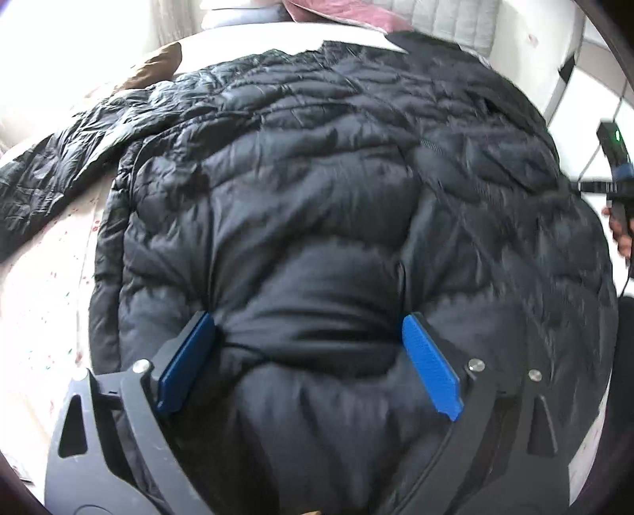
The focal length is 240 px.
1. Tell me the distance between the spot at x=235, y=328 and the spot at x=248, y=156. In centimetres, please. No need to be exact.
11
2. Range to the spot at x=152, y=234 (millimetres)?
125
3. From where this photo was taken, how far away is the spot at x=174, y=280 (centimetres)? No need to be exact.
11
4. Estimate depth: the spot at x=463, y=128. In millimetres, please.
217
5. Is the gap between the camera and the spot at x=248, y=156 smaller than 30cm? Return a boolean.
true
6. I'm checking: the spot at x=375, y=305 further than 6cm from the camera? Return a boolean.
true
